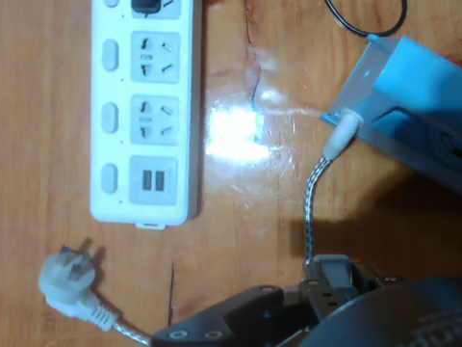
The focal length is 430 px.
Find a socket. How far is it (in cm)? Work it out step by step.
Position in the image: (145, 116)
Edges: (154, 95), (154, 145)
Apparent span = 145 − 95 = 50 px
Actual span ≈ 3.3 cm
Depth = focal length × actual span ÷ apparent span = 430 × 3.3 ÷ 50 = 28.4 cm
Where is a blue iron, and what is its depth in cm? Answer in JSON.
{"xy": [458, 125], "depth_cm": 22.8}
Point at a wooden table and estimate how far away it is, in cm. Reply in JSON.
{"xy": [237, 241], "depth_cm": 33.4}
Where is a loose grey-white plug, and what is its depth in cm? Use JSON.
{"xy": [68, 275], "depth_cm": 31.7}
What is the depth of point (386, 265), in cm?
32.7
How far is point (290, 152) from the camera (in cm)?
32.4
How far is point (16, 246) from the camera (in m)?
0.349
